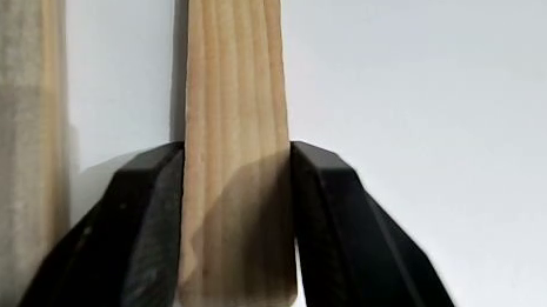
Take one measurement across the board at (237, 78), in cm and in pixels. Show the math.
Physical size ≈ 2.7 cm
Edge pixels: (187, 78), (284, 78)
Size in the image = 284 - 187 = 97 px
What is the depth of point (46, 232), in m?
0.09
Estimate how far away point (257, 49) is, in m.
0.10
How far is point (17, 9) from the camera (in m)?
0.10
